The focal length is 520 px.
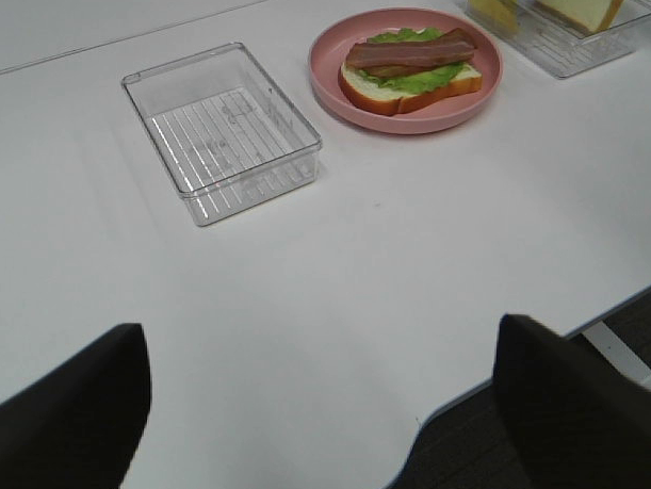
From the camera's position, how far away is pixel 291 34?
2.146 ft

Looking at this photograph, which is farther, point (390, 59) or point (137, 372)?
point (390, 59)

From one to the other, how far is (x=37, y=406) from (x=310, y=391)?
0.984ft

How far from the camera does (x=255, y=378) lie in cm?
37.8

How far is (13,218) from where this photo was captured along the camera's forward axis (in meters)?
0.472

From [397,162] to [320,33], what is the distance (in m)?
0.199

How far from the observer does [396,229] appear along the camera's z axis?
45.9 centimetres

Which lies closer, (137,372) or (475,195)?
(137,372)

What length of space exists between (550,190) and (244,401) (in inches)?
12.85

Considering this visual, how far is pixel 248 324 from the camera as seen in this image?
1.325 ft

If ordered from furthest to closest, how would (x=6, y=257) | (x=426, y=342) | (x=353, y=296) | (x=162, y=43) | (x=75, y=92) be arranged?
1. (x=162, y=43)
2. (x=75, y=92)
3. (x=6, y=257)
4. (x=353, y=296)
5. (x=426, y=342)

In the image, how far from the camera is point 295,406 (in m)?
0.365

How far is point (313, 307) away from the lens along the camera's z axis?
1.352 ft

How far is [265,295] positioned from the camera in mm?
420

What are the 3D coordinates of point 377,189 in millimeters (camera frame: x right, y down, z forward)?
(49, -52, 489)

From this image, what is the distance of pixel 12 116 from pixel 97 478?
0.580m

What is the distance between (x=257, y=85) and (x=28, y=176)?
0.243 metres

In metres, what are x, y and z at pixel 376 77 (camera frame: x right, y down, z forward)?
(0.054, -0.177, 0.550)

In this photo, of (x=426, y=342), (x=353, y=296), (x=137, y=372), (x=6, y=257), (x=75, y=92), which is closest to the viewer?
(x=137, y=372)

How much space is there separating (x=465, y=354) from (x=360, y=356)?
0.075 metres

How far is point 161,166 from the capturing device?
20.12 inches

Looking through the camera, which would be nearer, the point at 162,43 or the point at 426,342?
the point at 426,342

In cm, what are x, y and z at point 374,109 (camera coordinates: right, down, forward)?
(5.1, -14.0, 53.9)
